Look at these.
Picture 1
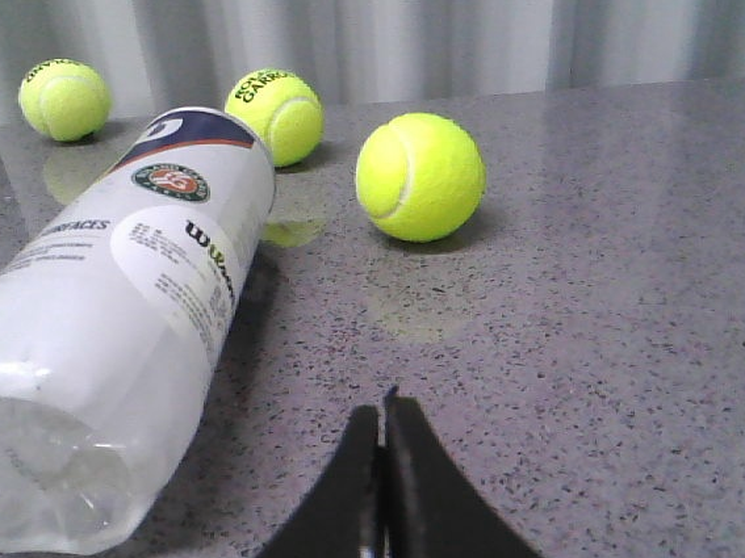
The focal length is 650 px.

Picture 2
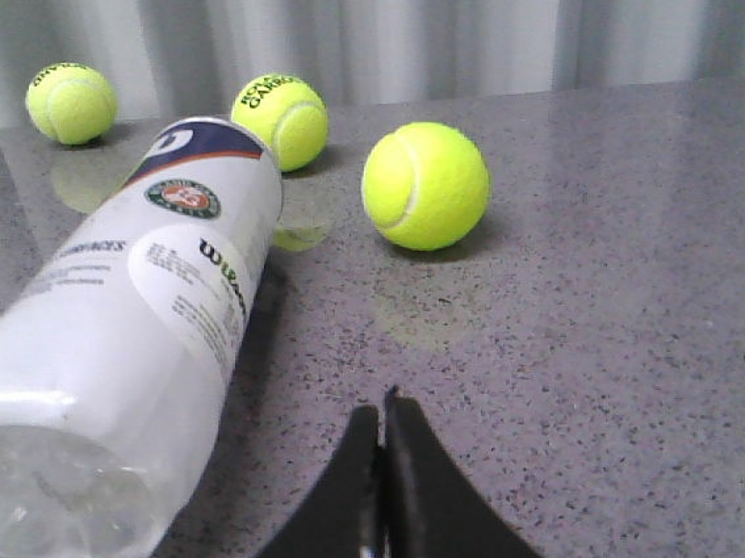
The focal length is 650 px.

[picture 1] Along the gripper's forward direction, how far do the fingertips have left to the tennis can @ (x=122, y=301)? Roughly 0.066 m.
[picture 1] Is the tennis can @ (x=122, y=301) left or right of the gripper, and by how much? Left 0.073 m.
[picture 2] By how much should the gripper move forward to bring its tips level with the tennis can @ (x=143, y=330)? Roughly 0.068 m.
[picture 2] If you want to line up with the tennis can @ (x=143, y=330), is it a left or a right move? Left.
